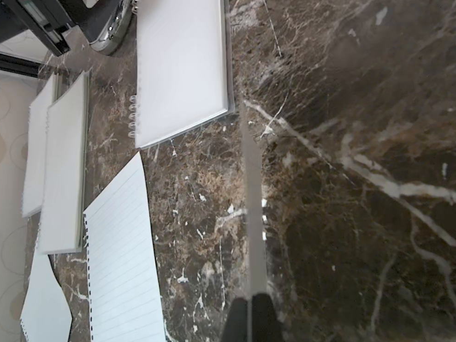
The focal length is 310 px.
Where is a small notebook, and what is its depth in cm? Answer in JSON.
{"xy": [66, 114], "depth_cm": 54.1}
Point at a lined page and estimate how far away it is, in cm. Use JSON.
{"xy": [128, 341], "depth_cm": 31.2}
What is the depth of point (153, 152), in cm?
32.1
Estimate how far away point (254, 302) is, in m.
0.089
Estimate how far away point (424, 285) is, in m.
0.136
